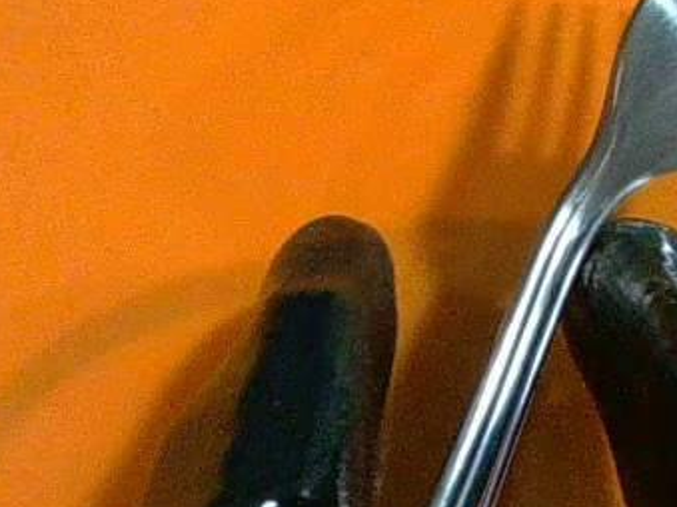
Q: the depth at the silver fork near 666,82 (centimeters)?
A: roughly 11 centimeters
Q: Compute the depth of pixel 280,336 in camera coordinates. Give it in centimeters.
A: roughly 7 centimeters
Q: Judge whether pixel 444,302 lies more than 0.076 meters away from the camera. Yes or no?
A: yes
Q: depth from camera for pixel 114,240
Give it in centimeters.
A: roughly 12 centimeters
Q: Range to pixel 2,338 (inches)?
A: roughly 4 inches
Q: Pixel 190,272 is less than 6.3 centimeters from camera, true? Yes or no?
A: no
